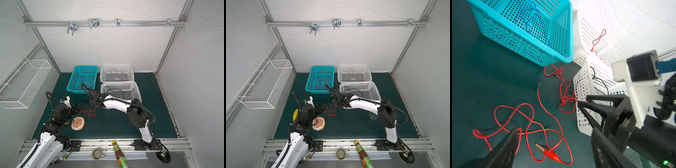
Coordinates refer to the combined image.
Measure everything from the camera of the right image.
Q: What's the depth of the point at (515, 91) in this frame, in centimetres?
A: It's about 22.9 cm away.
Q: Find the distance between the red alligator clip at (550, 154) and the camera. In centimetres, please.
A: I'd estimate 22.4 cm.
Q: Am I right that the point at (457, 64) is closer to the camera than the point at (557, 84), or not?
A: Yes
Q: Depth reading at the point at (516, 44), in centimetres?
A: I'd estimate 22.1 cm.
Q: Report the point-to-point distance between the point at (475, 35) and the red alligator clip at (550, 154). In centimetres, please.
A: About 32.5 cm.
